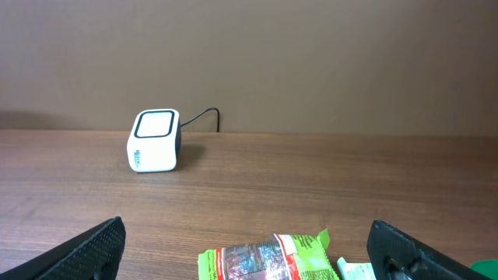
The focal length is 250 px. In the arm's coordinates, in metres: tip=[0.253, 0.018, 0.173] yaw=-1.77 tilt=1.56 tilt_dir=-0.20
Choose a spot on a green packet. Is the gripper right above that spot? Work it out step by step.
Green packet: at (285, 257)
Spot straight below the gripper: below the image
Error right in the image ≈ 0.034 m
Error up in the image ≈ 0.098 m
Image right, in the arm's axes = (cos(yaw), sin(yaw)) = (cos(-1.77), sin(-1.77)) = (-0.198, -0.980)
Image up, in the arm's axes = (-sin(yaw), cos(yaw)) = (0.980, -0.198)
Move = error right × image right + error up × image up = 0.034 × (-0.198, -0.980) + 0.098 × (0.980, -0.198) = (0.089, -0.053) m
Goal = tip + move = (0.253, 0.018) + (0.089, -0.053) = (0.342, -0.035) m
Length of the move = √(0.089² + (-0.053)²) = 0.104 m
Lined up (within 0.02 m)? 0.104 ≥ 0.02, so no
